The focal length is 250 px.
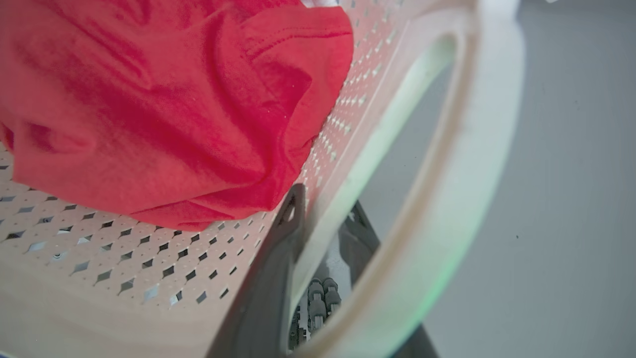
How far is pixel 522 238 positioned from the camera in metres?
0.307
